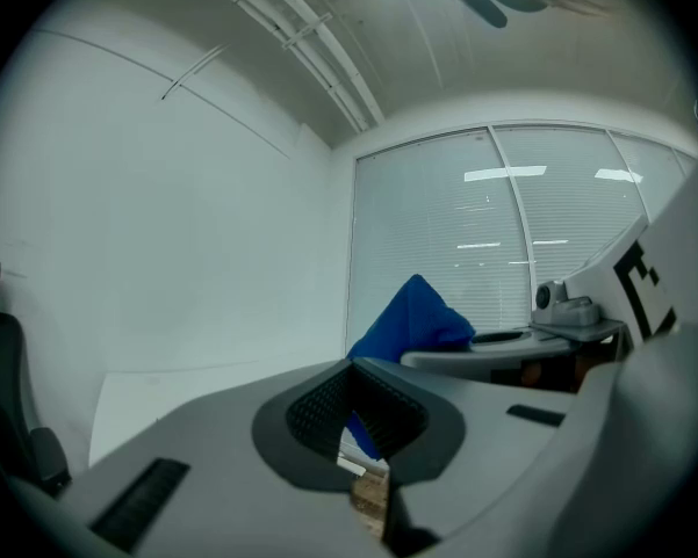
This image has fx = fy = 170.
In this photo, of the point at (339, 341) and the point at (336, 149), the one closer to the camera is the point at (339, 341).
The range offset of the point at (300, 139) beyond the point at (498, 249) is 40.4 centimeters.
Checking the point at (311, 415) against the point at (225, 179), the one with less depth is the point at (311, 415).
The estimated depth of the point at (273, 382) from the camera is 7.5 centimeters.
